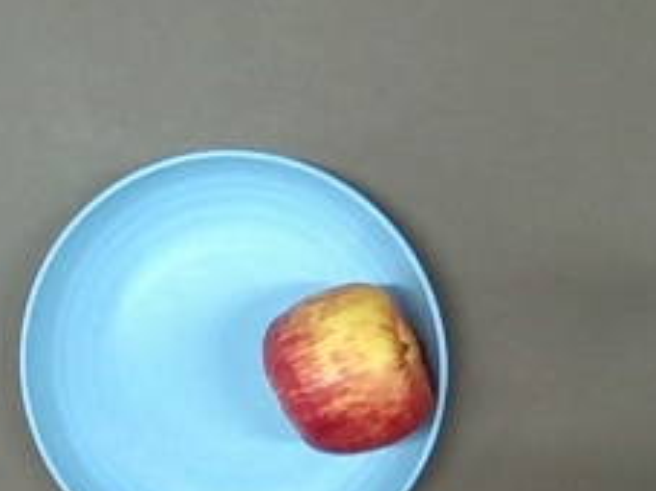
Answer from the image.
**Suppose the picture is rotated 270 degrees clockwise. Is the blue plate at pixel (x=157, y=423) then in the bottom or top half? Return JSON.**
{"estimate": "bottom"}

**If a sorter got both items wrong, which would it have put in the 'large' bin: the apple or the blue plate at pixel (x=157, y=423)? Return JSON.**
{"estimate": "the apple"}

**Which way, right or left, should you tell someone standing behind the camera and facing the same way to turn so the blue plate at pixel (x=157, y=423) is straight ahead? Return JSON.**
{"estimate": "left"}

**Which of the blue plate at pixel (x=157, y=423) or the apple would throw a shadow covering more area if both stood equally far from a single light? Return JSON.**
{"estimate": "the blue plate"}

